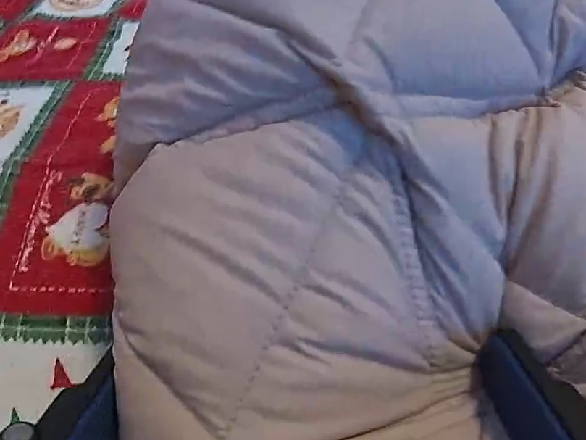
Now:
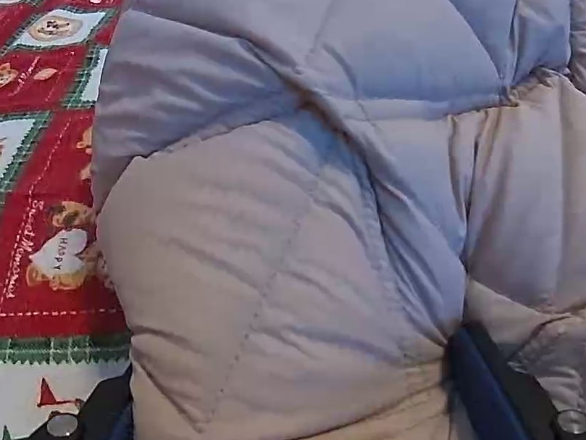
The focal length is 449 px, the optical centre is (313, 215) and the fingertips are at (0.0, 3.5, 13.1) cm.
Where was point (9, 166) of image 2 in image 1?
[26, 134]
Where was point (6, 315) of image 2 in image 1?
[18, 289]
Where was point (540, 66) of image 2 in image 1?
[576, 69]
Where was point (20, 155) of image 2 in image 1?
[38, 124]
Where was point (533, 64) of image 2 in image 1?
[570, 67]
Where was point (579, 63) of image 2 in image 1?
out of view
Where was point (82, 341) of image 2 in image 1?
[101, 320]
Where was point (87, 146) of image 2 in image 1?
[109, 119]
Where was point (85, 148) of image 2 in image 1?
[107, 120]
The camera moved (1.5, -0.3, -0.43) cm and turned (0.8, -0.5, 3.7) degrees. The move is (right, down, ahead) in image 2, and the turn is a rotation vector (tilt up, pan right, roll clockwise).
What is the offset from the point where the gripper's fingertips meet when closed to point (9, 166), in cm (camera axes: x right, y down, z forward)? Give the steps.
Match in image 1: (26, 134)
Lens distortion: too large to triangulate
Estimated depth ≈ 20.0 cm
Right of the camera ≈ -16.3 cm
Down from the camera ≈ -2.7 cm
Offset = (right, down, depth) - fingertips = (-16.3, -2.7, 20.0) - (0.0, 3.5, 13.1) = (-16.3, -6.2, 6.9) cm
Would closing now pinch that exact spot? no
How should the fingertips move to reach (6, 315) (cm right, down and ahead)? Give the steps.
Match in image 1: (18, 289)
Lens distortion: too large to triangulate
Estimated depth ≈ 14.3 cm
Right of the camera ≈ -12.0 cm
Down from the camera ≈ 3.9 cm
Offset = (right, down, depth) - fingertips = (-12.0, 3.9, 14.3) - (0.0, 3.5, 13.1) = (-12.0, 0.4, 1.2) cm
Would closing now pinch that exact spot? no
